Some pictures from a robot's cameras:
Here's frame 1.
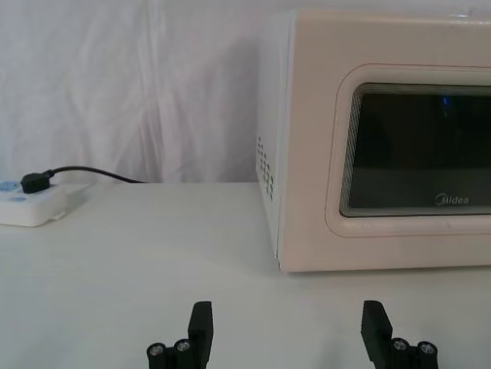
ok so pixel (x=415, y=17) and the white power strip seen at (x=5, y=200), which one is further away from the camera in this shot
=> The white power strip seen at (x=5, y=200) lies farther out.
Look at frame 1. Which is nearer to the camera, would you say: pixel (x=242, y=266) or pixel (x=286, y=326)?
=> It's pixel (x=286, y=326).
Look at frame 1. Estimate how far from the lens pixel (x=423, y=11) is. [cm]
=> It's about 62.1 centimeters away.
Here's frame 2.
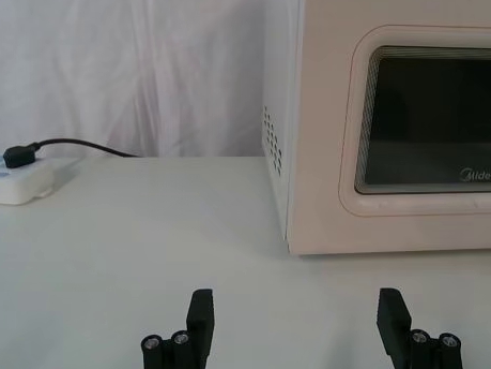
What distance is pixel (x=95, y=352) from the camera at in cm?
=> Around 30.5 centimeters.
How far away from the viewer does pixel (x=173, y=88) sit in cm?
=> Estimated at 66.4 centimeters.
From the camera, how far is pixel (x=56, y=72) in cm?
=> Somewhere near 65.3 centimeters.
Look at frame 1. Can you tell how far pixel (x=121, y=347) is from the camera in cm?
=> About 30.8 centimeters from the camera.
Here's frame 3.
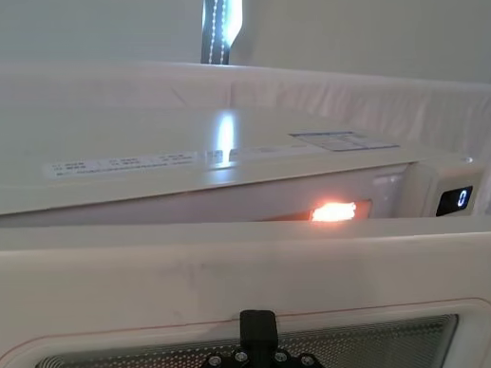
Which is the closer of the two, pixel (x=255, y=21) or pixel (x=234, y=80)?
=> Closer: pixel (x=234, y=80)
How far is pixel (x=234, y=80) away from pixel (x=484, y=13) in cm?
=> Approximately 111.0 centimeters.
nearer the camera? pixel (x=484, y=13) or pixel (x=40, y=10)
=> Pixel (x=40, y=10), it seems.
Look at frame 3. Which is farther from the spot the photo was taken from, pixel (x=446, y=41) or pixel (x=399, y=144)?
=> Pixel (x=446, y=41) is deeper.
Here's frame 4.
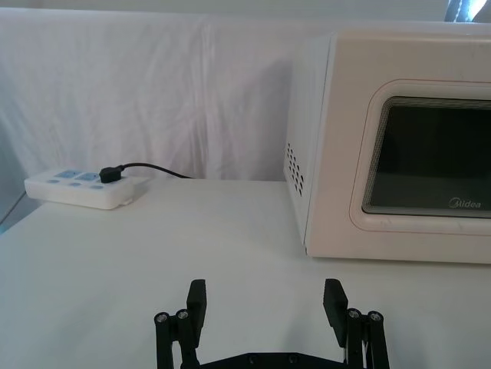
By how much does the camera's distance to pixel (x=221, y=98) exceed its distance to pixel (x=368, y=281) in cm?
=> Close to 28.7 centimeters.
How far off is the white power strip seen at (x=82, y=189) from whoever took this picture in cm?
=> Roughly 47.7 centimeters from the viewpoint.
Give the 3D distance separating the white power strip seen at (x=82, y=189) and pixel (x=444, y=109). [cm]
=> ~49.4 centimeters
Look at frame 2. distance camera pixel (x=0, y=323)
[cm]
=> It's roughly 33.1 centimeters from the lens.
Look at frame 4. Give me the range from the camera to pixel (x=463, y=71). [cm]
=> 27.2 centimeters.
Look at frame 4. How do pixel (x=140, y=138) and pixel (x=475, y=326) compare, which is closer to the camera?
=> Going with pixel (x=475, y=326).
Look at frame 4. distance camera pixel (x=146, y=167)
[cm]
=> Pixel (x=146, y=167) sits about 67.0 centimeters away.
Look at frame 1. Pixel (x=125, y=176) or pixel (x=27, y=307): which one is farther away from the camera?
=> pixel (x=125, y=176)
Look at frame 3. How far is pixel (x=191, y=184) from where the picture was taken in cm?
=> Its depth is about 21.5 centimeters.
